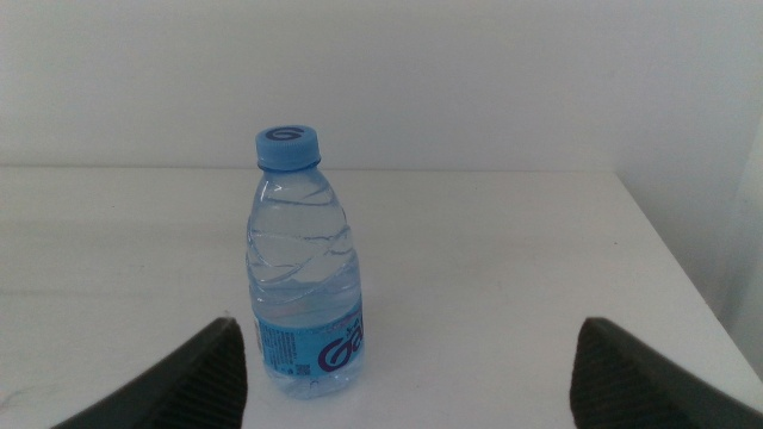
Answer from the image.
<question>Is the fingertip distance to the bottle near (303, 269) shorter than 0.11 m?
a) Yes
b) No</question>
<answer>b)</answer>
